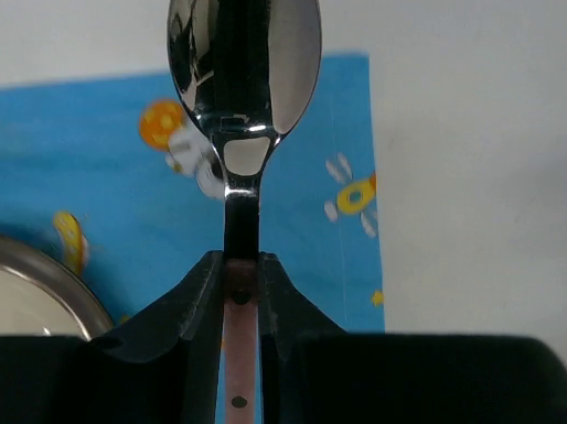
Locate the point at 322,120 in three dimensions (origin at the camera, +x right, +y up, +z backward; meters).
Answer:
(0.027, 0.065, -0.307)

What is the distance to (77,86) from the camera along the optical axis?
27.6 cm

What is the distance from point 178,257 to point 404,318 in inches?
7.09

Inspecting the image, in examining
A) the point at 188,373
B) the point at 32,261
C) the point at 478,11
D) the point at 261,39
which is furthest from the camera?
the point at 478,11

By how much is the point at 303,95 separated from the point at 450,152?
0.240 m

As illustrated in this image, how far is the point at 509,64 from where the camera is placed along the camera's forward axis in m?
0.325

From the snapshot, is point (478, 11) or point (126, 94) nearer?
point (126, 94)

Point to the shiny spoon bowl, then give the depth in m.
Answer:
(244, 40), 0.108 m

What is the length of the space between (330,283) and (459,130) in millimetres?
149

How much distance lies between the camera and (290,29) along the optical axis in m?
0.108

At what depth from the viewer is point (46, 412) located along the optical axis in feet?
0.102

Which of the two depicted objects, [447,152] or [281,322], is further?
[447,152]

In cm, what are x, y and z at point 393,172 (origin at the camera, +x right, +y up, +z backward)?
(8.0, 2.9, -32.2)

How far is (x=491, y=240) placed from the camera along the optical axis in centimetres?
34.3

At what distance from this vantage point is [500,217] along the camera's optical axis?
341 millimetres

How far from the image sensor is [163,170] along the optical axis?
0.293 m

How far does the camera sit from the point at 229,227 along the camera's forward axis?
135 millimetres

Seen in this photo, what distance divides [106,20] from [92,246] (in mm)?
152
